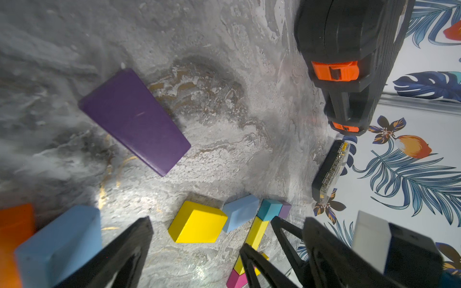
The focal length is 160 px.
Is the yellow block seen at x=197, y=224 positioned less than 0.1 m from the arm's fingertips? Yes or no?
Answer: yes
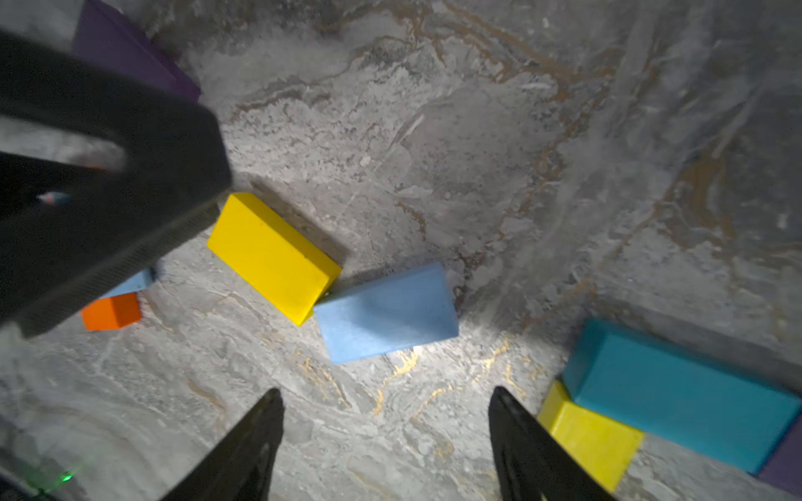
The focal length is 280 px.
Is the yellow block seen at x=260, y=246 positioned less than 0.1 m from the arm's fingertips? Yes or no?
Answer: yes
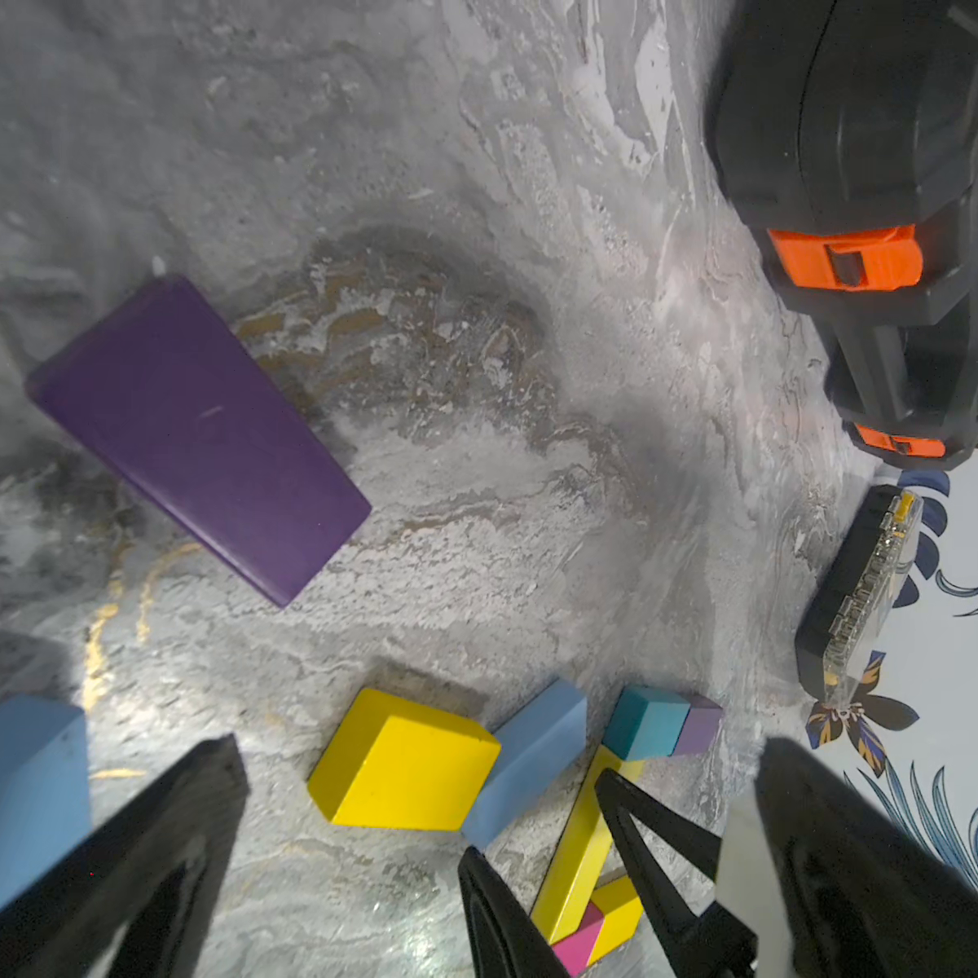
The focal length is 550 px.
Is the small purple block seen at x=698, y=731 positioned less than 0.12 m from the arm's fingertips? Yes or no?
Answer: no
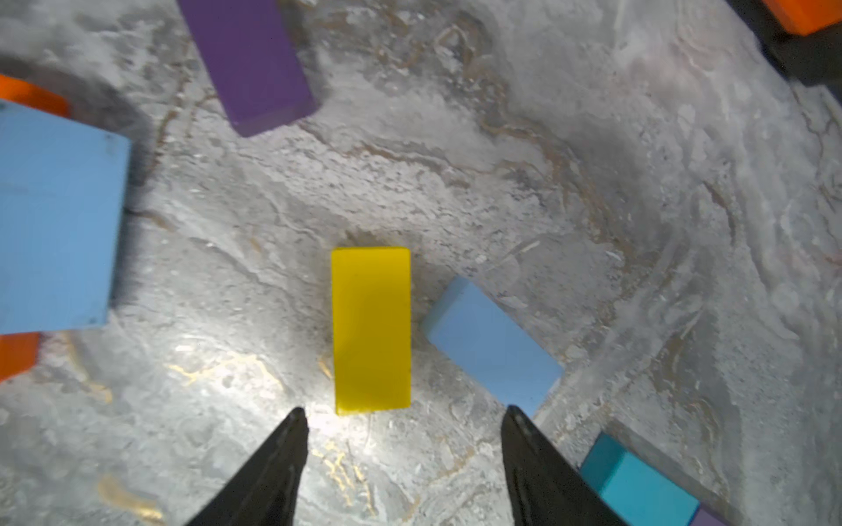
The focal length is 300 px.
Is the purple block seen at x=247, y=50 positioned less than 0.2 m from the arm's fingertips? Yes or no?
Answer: yes
